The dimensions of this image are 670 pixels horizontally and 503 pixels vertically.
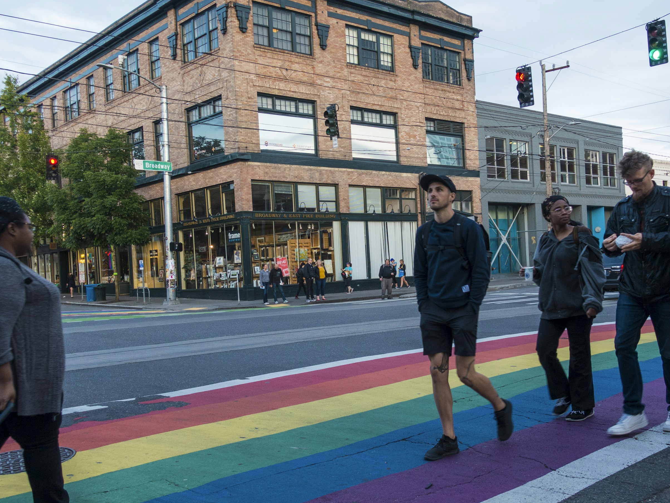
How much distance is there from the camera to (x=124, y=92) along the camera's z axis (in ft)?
119

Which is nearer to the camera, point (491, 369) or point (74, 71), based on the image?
point (491, 369)

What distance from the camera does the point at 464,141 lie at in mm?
37736

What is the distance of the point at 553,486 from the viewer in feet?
12.6

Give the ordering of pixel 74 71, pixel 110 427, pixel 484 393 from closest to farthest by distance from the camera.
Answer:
pixel 484 393
pixel 110 427
pixel 74 71

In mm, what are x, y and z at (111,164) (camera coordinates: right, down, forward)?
(-10652, -4138, 32993)

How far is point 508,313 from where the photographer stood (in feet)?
50.4

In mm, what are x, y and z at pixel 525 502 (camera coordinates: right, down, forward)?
(1057, 1391, 3626)

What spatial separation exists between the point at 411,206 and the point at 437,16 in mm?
10395

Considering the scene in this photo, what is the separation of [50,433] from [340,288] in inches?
1116

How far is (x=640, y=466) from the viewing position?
13.3 ft

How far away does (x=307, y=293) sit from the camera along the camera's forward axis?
28769mm

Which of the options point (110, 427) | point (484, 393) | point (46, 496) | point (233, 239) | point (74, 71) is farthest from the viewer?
point (74, 71)

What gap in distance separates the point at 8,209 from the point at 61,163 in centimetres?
3216

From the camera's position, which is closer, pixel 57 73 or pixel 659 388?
pixel 659 388

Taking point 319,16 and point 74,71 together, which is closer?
point 319,16

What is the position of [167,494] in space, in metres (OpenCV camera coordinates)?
(-1.02, 1.48, 4.10)

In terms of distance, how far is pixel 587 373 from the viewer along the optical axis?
5324 millimetres

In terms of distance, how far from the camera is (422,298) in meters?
4.66

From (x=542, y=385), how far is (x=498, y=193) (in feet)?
112

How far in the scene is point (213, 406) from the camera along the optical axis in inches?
262

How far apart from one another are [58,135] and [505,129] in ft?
91.7

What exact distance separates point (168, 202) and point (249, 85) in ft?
20.1
